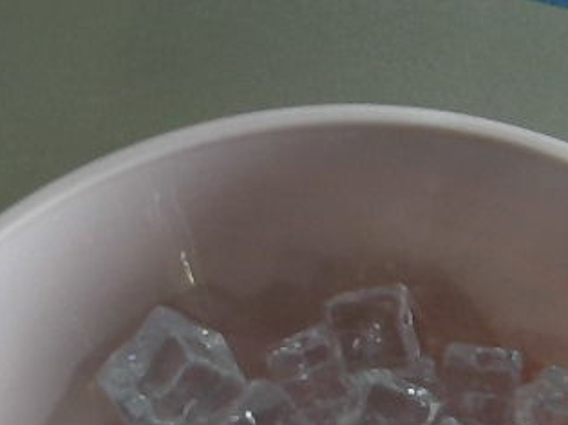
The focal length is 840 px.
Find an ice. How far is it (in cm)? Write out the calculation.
Location: (174, 375)
Opposite edges: (126, 421), (215, 332)
Size in pixels = √((215 - 126)² + (421 - 332)²) = 126 px
Real size ≈ 2.9 cm
Depth = focal length · real size / size in pixels = 840 · 2.9 / 126 = 19.3 cm
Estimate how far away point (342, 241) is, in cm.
18.4
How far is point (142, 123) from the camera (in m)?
0.246
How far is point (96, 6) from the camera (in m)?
0.252
